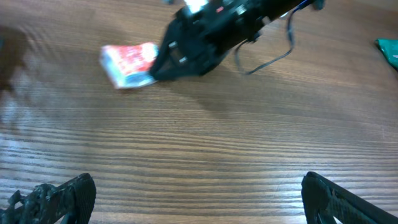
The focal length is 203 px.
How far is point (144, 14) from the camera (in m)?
0.36
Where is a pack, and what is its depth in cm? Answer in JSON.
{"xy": [128, 63], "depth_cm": 25.5}
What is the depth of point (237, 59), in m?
0.36
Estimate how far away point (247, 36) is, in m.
0.21
